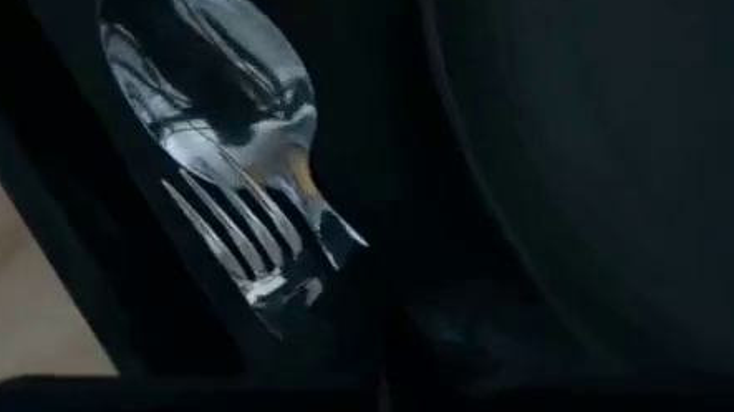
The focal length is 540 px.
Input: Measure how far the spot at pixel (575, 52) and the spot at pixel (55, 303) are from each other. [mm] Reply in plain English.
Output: A string stretched from the spot at pixel (575, 52) to the spot at pixel (55, 303) would measure 152 millimetres.
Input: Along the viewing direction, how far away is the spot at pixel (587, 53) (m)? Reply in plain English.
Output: In this image, the depth of the spot at pixel (587, 53) is roughly 0.140 metres.
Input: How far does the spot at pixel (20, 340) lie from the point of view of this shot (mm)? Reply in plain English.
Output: The estimated depth of the spot at pixel (20, 340) from the camera is 139 millimetres.
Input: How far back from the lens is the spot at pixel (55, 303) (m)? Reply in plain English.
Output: Relative to the camera, the spot at pixel (55, 303) sits at a depth of 0.138 metres.
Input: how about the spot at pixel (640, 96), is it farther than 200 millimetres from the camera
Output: nope
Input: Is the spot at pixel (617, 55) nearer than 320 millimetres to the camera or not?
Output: yep
